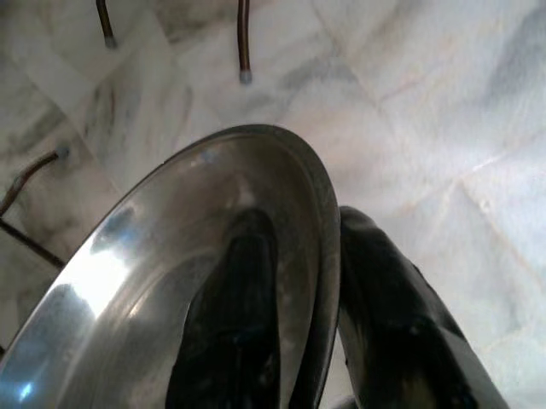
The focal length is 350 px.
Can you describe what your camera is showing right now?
A shiny metal dish is held by its rim between black gripper fingers above a pale marbled tiled surface, with thin brown rods with grey tips nearby.
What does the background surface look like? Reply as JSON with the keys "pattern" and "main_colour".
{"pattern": "marbled tiles", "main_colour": "pale grey-white"}
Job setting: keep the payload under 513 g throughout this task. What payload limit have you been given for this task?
Under 513 g
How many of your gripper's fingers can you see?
Two fingers
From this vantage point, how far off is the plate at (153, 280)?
About 180 mm
